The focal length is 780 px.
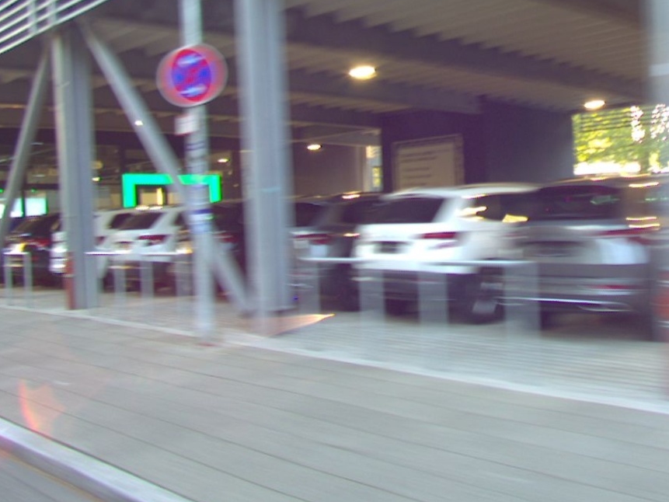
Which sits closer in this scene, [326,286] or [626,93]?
[326,286]

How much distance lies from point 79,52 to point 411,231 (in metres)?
7.04

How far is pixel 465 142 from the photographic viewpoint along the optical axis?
27177mm

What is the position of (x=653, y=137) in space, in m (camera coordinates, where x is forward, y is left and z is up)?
(43.83, -19.01, 6.63)

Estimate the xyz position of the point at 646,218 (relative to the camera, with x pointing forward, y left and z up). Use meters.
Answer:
(6.76, -2.86, 0.28)

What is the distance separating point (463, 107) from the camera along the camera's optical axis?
85.0ft

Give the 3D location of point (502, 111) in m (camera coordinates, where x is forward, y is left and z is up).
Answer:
(27.01, -5.97, 4.83)

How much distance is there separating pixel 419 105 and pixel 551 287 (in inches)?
720

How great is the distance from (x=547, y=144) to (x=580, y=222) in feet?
74.9

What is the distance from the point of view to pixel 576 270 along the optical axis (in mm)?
6839

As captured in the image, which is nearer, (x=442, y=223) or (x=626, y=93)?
(x=442, y=223)

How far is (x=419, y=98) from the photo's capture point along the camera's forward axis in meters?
24.7

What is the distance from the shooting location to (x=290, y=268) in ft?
29.5

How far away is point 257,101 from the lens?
28.4ft

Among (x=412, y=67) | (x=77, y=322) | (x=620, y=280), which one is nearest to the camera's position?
(x=620, y=280)

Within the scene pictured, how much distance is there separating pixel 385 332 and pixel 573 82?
15.0 metres

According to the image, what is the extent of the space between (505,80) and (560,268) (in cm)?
1688

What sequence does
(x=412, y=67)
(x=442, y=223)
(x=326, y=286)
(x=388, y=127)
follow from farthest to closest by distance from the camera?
(x=388, y=127) → (x=412, y=67) → (x=326, y=286) → (x=442, y=223)

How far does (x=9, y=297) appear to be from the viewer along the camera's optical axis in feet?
57.5

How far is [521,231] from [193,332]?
410cm

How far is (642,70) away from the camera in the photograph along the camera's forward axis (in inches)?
844

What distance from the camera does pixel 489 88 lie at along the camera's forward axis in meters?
24.2

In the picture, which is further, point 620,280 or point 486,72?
point 486,72
